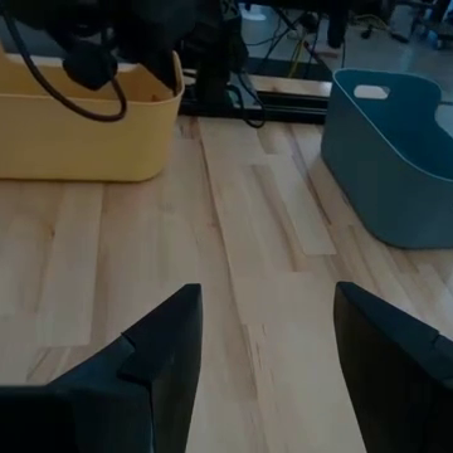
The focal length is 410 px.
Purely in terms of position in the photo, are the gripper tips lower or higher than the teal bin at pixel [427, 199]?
Lower.
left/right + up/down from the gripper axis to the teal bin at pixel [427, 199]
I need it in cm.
21.2 cm right; 7.0 cm down.
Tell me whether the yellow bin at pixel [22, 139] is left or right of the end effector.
Left.
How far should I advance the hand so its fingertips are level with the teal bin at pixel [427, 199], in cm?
Approx. 32.8 cm.
